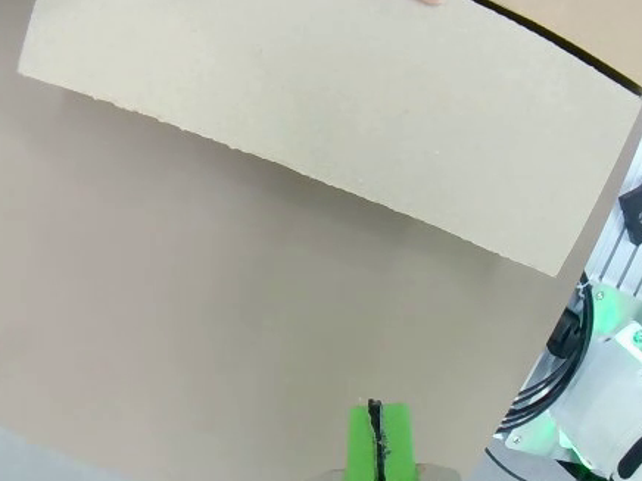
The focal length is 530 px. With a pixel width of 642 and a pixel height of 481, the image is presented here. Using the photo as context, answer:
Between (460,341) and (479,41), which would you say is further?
(460,341)

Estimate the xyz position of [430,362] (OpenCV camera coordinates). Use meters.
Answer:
(0.091, 0.101, 0.429)

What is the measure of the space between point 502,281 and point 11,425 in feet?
1.582

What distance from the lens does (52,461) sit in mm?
1464

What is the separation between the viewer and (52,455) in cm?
145.8

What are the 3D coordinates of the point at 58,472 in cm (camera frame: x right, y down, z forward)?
(-86.3, 74.1, 147.7)

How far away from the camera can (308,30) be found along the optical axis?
249mm

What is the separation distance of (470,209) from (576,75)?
0.096 meters

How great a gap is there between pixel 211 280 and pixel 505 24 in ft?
0.910

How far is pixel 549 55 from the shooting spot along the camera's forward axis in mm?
254

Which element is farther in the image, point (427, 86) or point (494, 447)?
point (494, 447)

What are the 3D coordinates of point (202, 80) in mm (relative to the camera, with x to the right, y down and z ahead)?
(-59, -81, 256)

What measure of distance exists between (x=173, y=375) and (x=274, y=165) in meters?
0.197

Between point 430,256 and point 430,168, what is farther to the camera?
point 430,256

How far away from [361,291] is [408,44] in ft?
0.688

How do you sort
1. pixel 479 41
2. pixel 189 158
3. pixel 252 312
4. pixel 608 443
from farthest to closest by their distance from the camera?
1. pixel 608 443
2. pixel 252 312
3. pixel 189 158
4. pixel 479 41

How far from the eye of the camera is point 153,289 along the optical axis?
40.8cm

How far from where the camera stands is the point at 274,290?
1.343ft

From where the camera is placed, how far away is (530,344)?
0.426m

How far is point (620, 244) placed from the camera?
1.823 feet

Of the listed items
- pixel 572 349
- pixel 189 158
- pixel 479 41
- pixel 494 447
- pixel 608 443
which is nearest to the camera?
pixel 479 41

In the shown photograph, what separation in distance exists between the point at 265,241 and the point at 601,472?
1.393ft

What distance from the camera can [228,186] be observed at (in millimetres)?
386
